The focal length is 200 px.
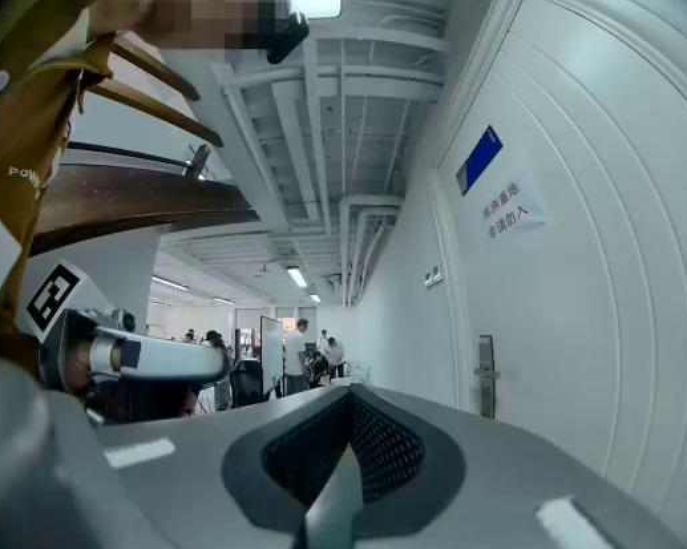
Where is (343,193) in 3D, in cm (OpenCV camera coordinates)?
(-0.3, -63.7, 153.2)

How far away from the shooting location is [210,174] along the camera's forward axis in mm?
2230

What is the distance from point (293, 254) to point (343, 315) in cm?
174.9

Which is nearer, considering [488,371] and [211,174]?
[488,371]

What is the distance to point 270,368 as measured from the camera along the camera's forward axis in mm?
2130

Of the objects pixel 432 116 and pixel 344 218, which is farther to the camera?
pixel 344 218

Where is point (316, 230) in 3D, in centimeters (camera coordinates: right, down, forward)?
(-28.2, -46.7, 211.5)

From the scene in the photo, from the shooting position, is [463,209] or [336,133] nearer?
[463,209]

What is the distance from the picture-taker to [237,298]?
402.6 cm

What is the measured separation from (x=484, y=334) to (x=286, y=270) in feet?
9.795

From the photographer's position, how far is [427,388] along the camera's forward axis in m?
1.092

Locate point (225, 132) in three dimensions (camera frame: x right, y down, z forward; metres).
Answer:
(-0.709, -0.861, 0.992)

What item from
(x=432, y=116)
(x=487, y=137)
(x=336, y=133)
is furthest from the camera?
(x=336, y=133)

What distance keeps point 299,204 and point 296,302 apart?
2.627 metres

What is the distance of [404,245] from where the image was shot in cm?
156.4

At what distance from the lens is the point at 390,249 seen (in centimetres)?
201.6

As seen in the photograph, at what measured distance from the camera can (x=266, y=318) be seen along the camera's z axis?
2136 millimetres

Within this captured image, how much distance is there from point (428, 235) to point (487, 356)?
0.745 meters

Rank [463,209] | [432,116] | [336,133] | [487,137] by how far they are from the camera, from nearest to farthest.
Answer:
[487,137] < [463,209] < [432,116] < [336,133]

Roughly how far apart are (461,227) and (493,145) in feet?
1.188

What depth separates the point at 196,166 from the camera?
2164 mm

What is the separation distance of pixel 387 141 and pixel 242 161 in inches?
41.17

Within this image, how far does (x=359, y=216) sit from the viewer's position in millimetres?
1742
